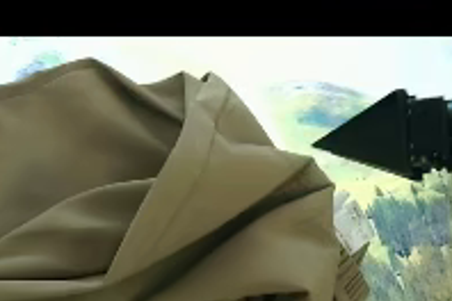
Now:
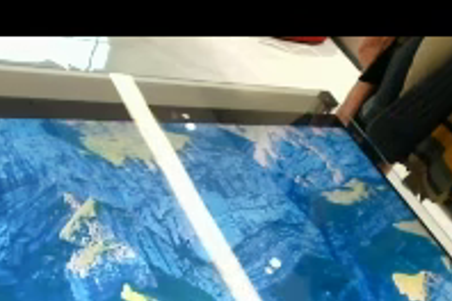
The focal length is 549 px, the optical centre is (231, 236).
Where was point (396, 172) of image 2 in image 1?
out of view
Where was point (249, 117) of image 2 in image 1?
out of view
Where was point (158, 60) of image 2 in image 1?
out of view
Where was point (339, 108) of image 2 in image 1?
out of view
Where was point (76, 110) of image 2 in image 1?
out of view
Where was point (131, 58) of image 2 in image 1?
out of view
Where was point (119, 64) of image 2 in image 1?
out of view
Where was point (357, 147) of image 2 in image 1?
out of view
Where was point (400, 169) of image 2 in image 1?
out of view
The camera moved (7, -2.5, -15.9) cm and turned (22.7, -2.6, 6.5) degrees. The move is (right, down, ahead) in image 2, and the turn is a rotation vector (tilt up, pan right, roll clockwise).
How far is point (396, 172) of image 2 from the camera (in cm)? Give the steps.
Match in image 1: out of view, so can't triangulate
Depth by eye: about 108.9 cm
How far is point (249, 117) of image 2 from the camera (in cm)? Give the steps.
Match in image 1: out of view, so can't triangulate
Depth by eye: about 101.2 cm
